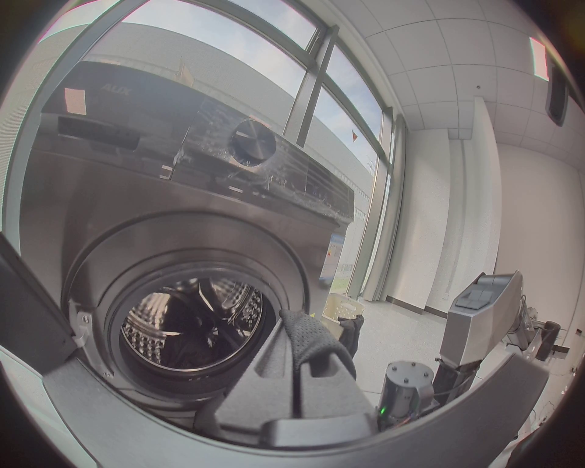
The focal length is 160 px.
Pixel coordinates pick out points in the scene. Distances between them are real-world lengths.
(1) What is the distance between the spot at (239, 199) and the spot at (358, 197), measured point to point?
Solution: roughly 1.74 m
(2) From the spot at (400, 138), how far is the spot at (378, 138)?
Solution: roughly 0.46 m
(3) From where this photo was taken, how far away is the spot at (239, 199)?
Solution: roughly 0.20 m
